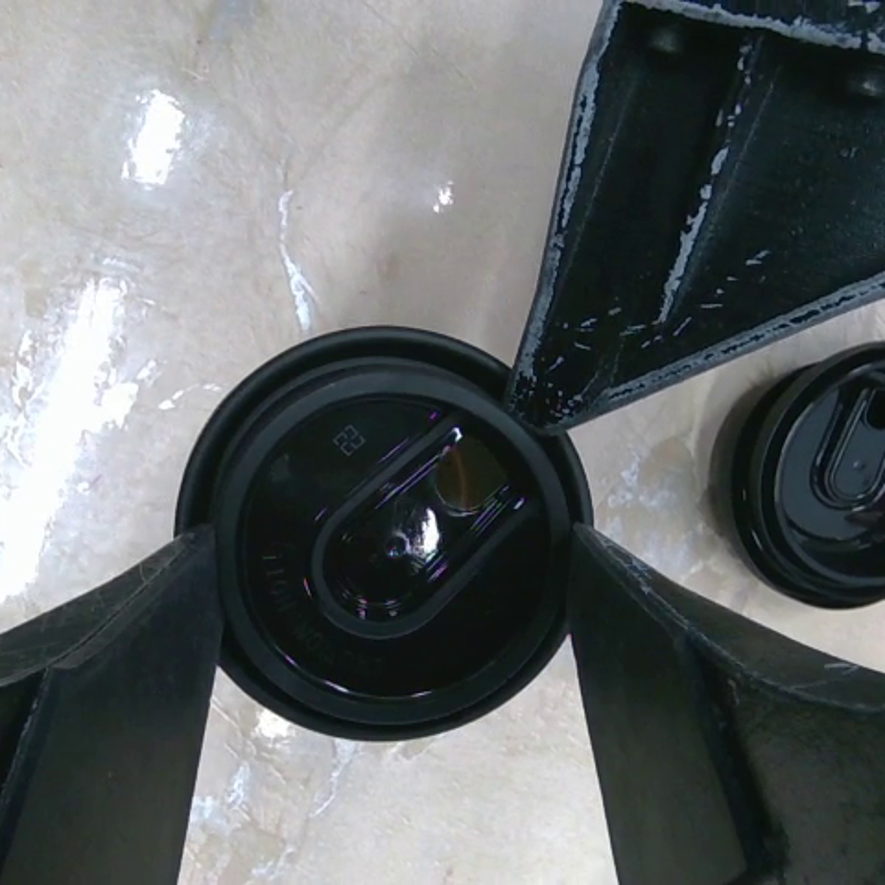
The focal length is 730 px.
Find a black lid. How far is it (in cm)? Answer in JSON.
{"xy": [854, 471], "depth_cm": 25.6}
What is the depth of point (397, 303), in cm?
24.7
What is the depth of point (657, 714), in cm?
9.6
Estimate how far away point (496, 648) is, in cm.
14.5
